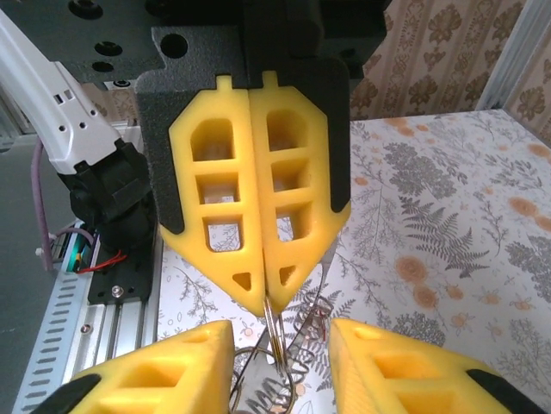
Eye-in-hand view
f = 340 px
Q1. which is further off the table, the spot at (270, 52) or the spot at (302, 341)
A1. It's the spot at (270, 52).

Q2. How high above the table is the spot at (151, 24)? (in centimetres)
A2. It's 34.2 cm up.

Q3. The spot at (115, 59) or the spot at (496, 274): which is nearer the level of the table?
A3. It's the spot at (496, 274).

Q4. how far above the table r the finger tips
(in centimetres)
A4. The tips are 27.8 cm up.

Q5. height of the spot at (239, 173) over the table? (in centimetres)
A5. It's 31.6 cm up.

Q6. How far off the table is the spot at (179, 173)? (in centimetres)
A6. It's 31.7 cm up.

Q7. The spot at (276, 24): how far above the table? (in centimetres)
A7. Its height is 34.3 cm.

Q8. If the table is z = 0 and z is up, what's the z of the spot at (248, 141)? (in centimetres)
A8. Its height is 32.2 cm.

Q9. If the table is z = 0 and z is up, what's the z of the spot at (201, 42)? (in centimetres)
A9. It's 34.0 cm up.

